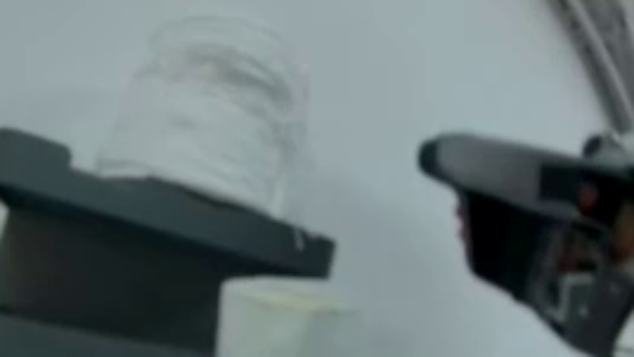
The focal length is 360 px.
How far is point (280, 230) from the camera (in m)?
0.165
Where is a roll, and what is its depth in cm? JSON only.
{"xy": [206, 114], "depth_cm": 15.3}
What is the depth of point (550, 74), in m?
0.750
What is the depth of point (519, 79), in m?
0.601
